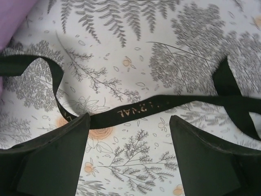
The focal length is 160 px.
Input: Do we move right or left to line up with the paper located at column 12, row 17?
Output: left
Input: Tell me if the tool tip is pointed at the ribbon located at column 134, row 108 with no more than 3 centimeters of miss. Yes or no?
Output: no
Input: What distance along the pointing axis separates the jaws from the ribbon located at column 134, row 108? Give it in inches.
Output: 1.7
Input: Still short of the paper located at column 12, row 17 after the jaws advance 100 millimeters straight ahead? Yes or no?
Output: no
